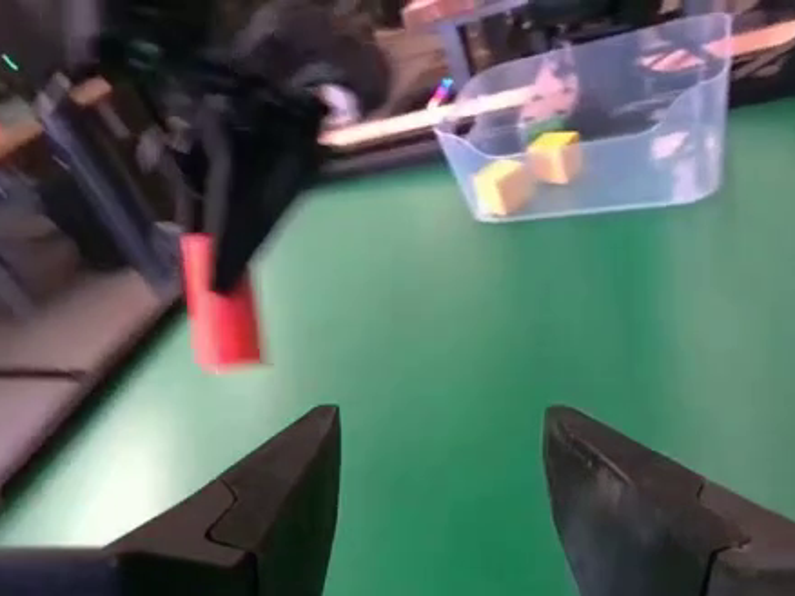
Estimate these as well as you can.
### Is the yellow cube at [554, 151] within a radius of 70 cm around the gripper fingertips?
yes

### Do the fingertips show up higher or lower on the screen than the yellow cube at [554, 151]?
lower

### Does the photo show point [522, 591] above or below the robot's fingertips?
below

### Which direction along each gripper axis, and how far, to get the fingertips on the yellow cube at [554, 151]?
9.8 cm to the right / 3.4 cm up / 32.3 cm forward

